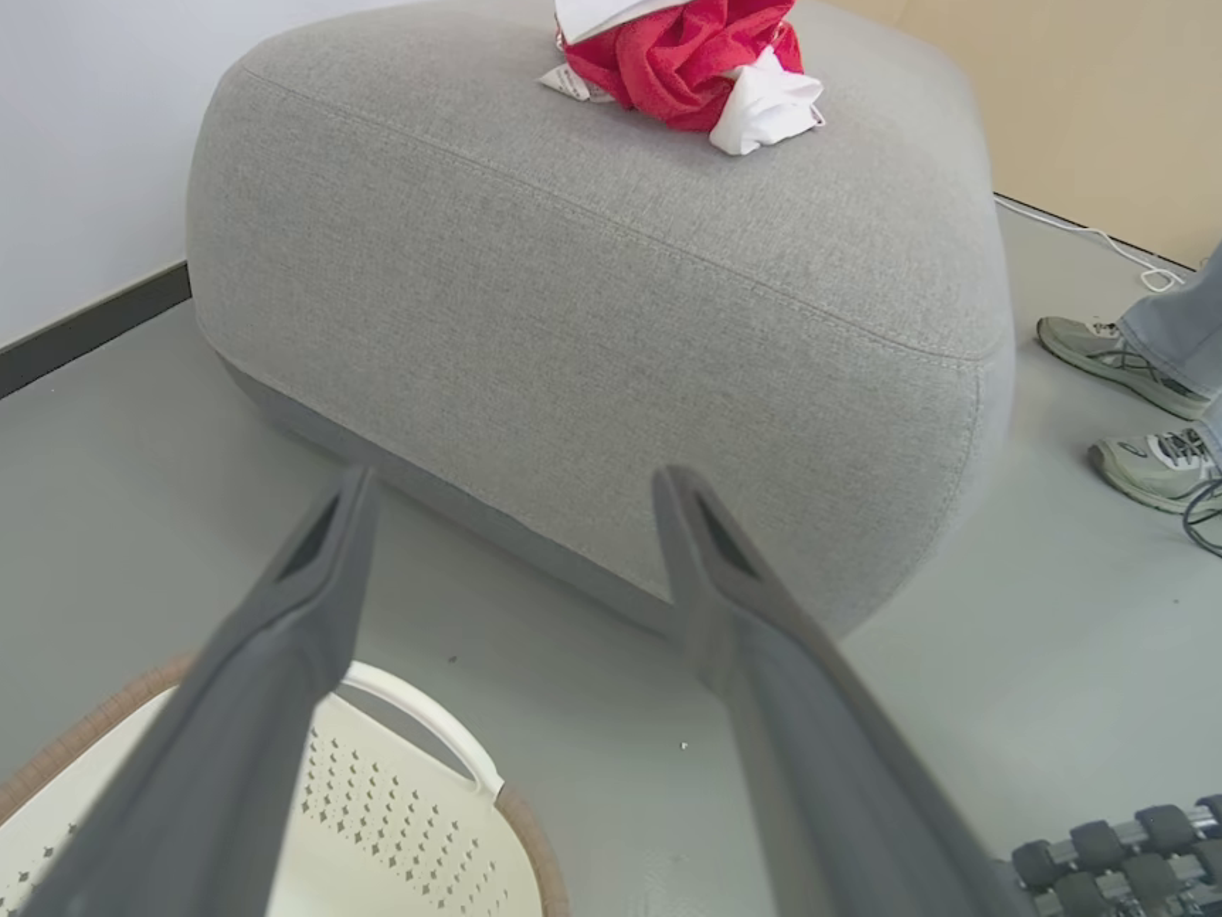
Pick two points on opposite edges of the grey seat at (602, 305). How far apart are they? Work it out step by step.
Real size ≈ 51.9 cm
Endpoints: (188, 275), (1014, 336)
Apparent size = sqrt((1014 - 188)^2 + (336 - 275)^2) = 828 px
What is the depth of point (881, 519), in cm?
35.7
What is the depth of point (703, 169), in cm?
37.7
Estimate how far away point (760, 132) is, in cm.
37.9
